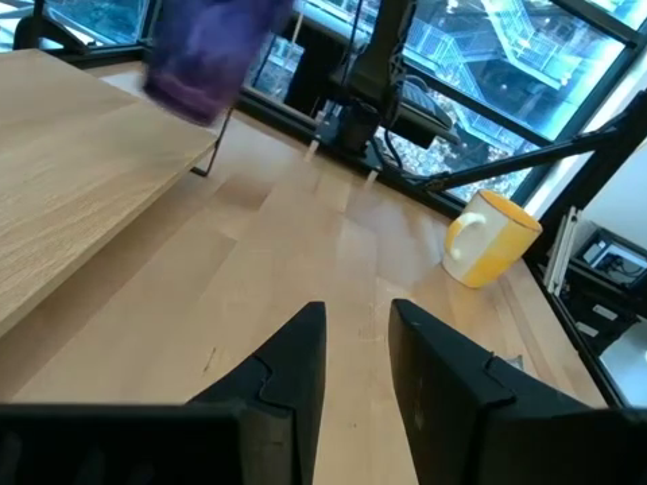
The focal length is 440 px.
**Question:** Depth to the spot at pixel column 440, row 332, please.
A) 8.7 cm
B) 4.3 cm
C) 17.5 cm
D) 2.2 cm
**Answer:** A

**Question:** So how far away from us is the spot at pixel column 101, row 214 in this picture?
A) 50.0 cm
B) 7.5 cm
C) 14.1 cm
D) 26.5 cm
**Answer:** D

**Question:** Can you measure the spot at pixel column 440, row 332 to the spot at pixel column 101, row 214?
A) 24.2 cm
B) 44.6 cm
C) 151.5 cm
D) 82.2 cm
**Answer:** A

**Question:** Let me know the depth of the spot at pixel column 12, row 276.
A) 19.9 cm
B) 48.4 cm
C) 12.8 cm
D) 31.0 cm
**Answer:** A

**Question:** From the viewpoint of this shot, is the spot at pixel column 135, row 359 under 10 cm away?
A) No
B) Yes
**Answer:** A

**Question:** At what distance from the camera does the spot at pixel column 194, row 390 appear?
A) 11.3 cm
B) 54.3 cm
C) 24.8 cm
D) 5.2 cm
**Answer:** C

